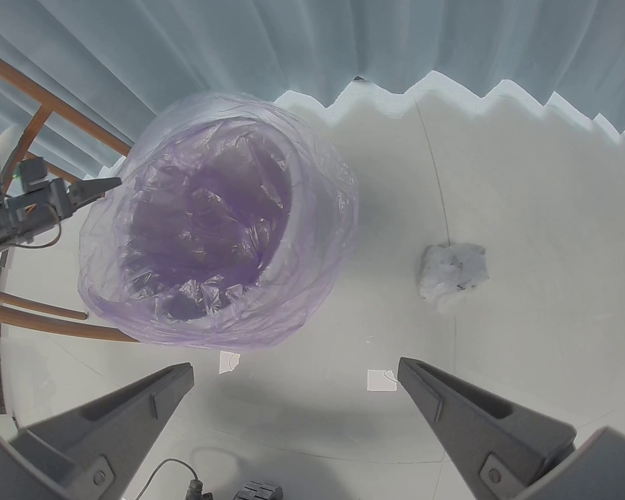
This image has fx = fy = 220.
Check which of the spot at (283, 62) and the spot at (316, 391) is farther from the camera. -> the spot at (283, 62)
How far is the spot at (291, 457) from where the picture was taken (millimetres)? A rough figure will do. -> roughly 305 millimetres
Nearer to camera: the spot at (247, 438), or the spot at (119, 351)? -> the spot at (247, 438)
